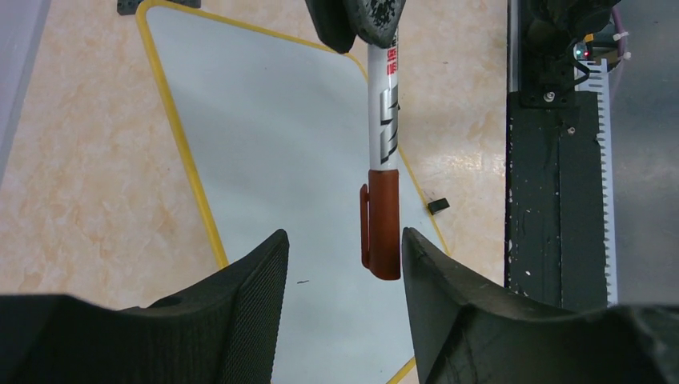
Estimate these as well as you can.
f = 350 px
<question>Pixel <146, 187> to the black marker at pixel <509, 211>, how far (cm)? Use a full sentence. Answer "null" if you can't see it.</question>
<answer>null</answer>
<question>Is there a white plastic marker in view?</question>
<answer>yes</answer>
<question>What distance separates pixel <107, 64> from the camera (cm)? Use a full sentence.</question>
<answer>The image puts pixel <107, 64> at a depth of 51.6 cm.</answer>
